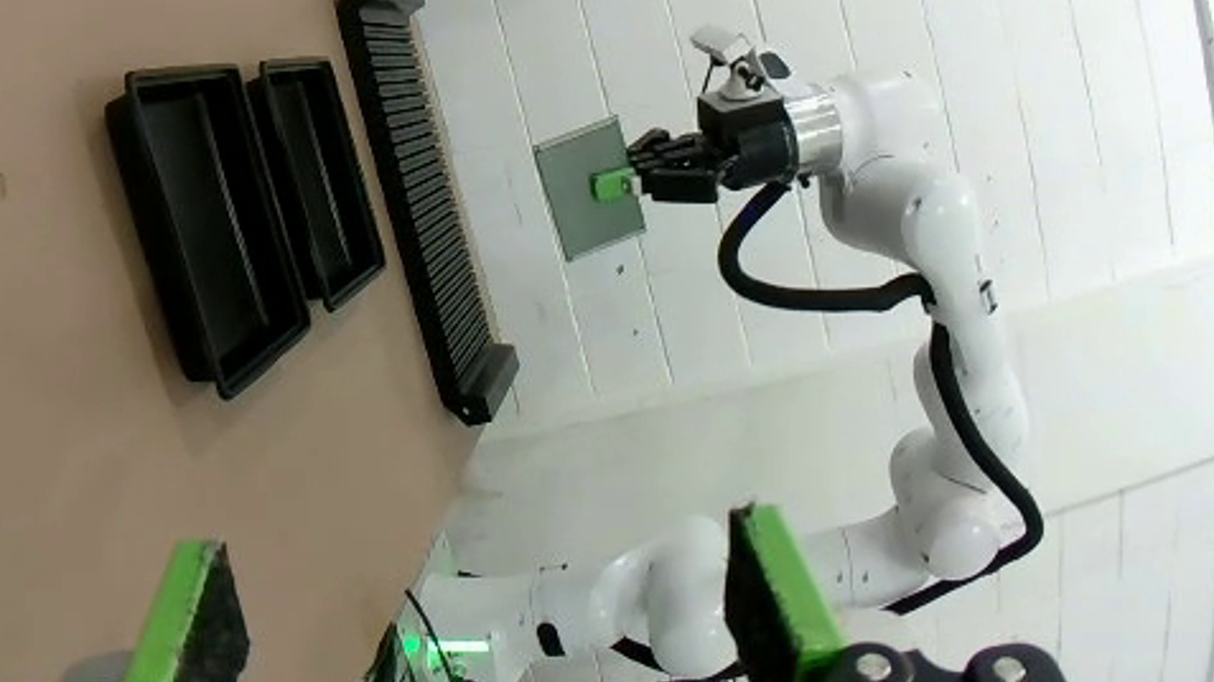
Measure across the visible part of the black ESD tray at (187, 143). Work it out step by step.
Physical size ~ 19.0 cm
Edge pixels: (164, 68), (254, 379)
Size in pixels = sqrt((254 - 164)**2 + (379 - 68)**2) = 324 px
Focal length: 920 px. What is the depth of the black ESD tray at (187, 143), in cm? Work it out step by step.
Distance = focal length * physical size / size in pixels = 920 * 19.0 / 324 = 54.0 cm
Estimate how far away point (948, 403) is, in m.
0.804
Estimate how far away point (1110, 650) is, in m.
2.105
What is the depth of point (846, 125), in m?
0.785
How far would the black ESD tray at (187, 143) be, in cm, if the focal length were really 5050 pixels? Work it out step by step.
Distance = focal length * physical size / size in pixels = 5050 * 19.0 / 324 = 296.1 cm
